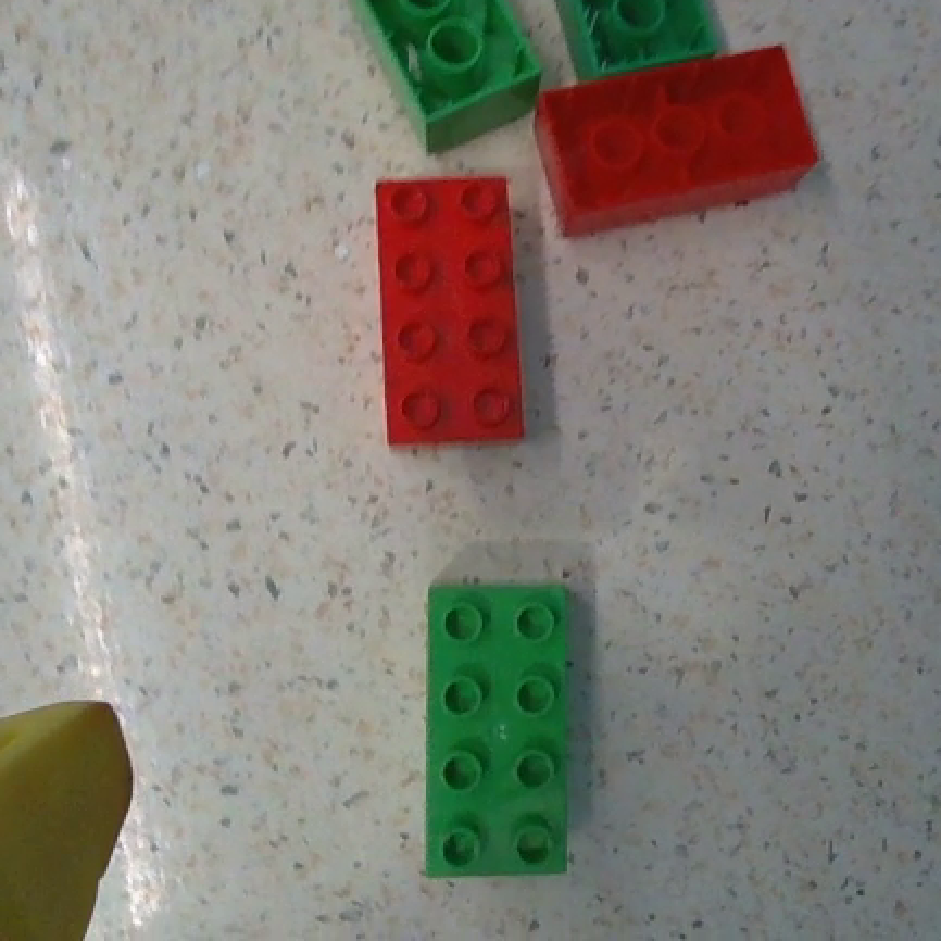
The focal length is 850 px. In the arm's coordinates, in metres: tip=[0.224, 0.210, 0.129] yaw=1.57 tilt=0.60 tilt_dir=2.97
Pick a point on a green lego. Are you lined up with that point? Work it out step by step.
Green lego: at (498, 729)
Spot straight below the gripper: (493, 641)
Offset right in the picture ~ 0.001 m
Offset up in the picture ~ -0.019 m
Picture right, in the arm's axes = (cos(yaw), sin(yaw)) = (cos(1.57), sin(1.57)) = (0.001, 1.000)
Picture up, in the arm's axes = (-sin(yaw), cos(yaw)) = (-1.000, 0.001)
Move = offset right * picture right + offset up * picture up = 0.001 * (0.001, 1.000) + (-0.019) * (-1.000, 0.001) = (0.019, 0.001) m
Goal = tip + move = (0.224, 0.210) + (0.019, 0.001) = (0.243, 0.211) m
Distance to move = sqrt(0.019**2 + 0.001**2) = 0.019 m
Lined up (within 0.02 m)? 0.019 < 0.02, so yes
